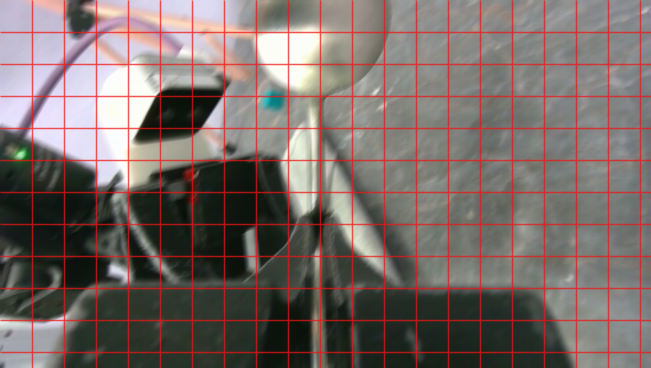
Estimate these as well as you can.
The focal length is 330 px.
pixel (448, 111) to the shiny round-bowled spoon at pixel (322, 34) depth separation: 7.6 inches
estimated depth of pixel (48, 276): 8.8 inches
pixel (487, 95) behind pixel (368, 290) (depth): 9.6 inches
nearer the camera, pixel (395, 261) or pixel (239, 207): pixel (239, 207)
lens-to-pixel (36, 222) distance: 7.5 inches
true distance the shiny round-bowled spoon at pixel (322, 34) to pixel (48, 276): 9.7 inches
